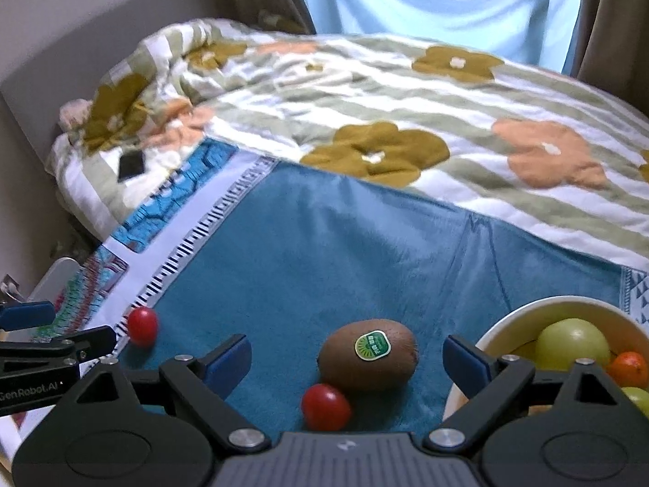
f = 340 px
Horizontally in the image, the smaller tomato near (326, 407) is, relative to the cream bowl near (583, 304), to the left.
Horizontal move in the image needed to bring the cream bowl near (583, 304) to the kiwi: left.
Sliding the smaller tomato near (326, 407) over to the cream bowl near (583, 304) would move it in the image in this vertical direction: up.
